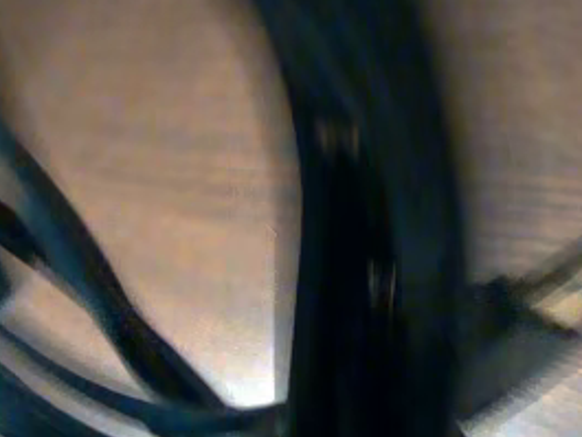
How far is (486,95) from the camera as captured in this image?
10.03 inches

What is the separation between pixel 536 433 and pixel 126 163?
298 millimetres

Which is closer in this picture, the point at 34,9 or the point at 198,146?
the point at 198,146

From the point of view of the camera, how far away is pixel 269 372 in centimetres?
33.5

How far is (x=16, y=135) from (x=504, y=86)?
43.5cm

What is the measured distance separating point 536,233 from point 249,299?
6.16 inches

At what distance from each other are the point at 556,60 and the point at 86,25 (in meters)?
0.356

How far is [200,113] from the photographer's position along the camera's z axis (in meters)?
0.389

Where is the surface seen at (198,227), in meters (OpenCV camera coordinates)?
(-0.048, 0.005, 0.384)

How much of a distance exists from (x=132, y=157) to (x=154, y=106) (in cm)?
3.6

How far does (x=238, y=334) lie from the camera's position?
0.353 m

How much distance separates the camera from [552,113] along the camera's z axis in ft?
0.769

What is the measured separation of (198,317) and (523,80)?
21.2cm

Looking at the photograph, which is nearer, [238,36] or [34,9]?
[238,36]

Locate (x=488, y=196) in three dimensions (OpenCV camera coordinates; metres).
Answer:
(0.071, -0.008, 0.251)

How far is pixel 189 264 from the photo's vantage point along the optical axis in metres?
0.387

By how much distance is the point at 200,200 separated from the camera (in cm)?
38.4

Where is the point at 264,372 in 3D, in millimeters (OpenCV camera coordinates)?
(-11, 72, 337)

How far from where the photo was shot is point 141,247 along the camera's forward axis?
424 millimetres

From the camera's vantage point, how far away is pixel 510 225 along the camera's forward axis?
24.4 cm
